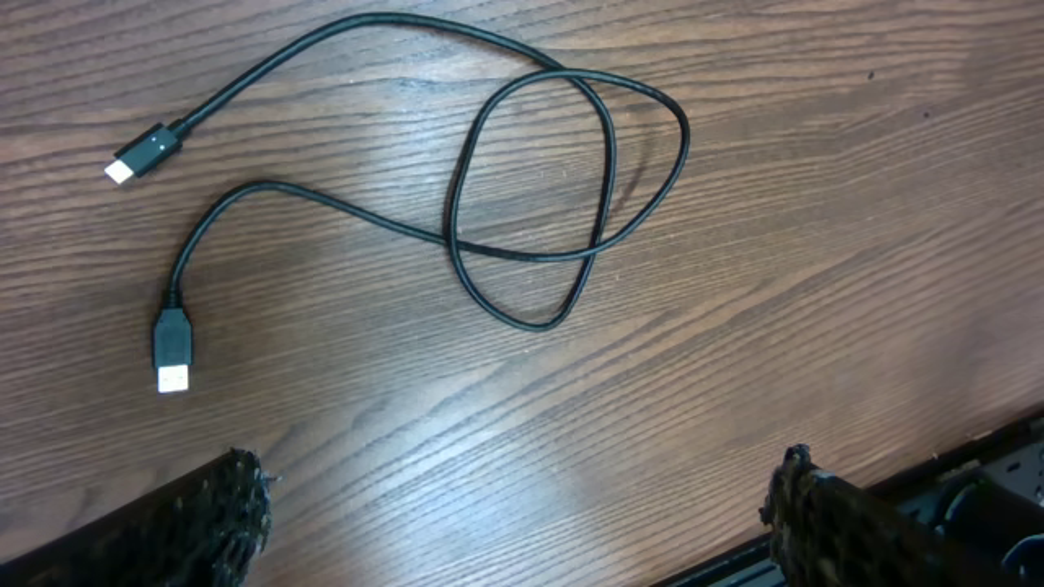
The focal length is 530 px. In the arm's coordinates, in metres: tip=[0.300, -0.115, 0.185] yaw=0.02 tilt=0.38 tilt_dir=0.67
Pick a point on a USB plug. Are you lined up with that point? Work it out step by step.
USB plug: pixel (172, 333)
Where the gripper would land: (407, 277)
Error right in the image ≈ -0.107 m
Error up in the image ≈ -0.018 m
Image right, in the arm's axes = (cos(yaw), sin(yaw)) = (cos(0.02), sin(0.02)) = (1.000, 0.020)
Image up, in the arm's axes = (-sin(yaw), cos(yaw)) = (-0.020, 1.000)
Move = error right × image right + error up × image up = -0.107 × (1.000, 0.020) + (-0.018) × (-0.020, 1.000) = (-0.107, -0.020) m
Target = tip + move = (0.300, -0.115) + (-0.107, -0.020) = (0.193, -0.135) m
Length of the move = √((-0.107)² + (-0.020)²) = 0.109 m
Lined up (within 0.02 m)? 0.109 ≥ 0.02, so no
